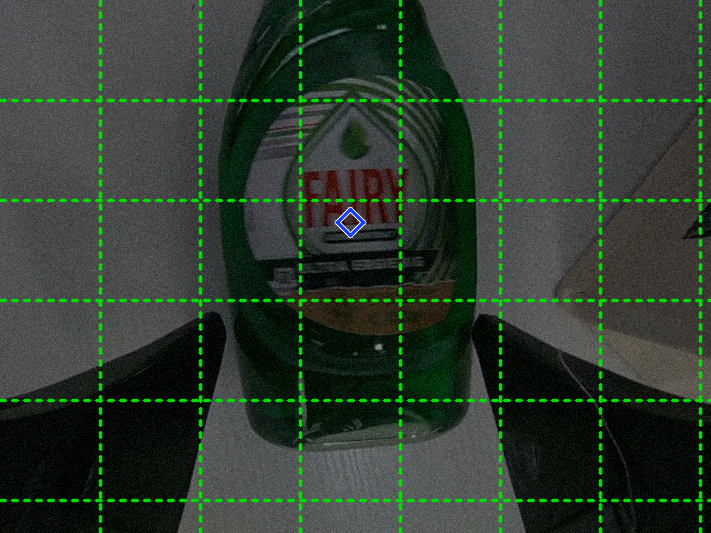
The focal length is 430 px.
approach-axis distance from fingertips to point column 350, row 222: 1.1 cm
